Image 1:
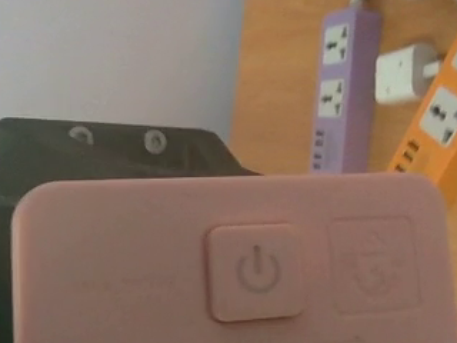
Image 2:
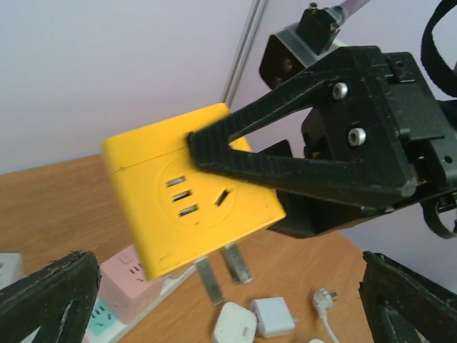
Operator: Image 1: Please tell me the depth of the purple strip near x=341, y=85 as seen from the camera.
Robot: 51.1 centimeters
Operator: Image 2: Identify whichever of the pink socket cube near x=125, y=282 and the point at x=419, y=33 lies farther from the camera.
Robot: the point at x=419, y=33
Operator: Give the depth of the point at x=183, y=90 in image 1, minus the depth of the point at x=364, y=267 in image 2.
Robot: 16.9 centimeters
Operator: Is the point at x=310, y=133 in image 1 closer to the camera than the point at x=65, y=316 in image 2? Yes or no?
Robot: no
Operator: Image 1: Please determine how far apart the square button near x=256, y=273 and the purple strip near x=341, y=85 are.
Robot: 45.8 centimeters
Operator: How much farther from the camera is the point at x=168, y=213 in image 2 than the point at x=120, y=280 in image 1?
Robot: 3.6 centimeters
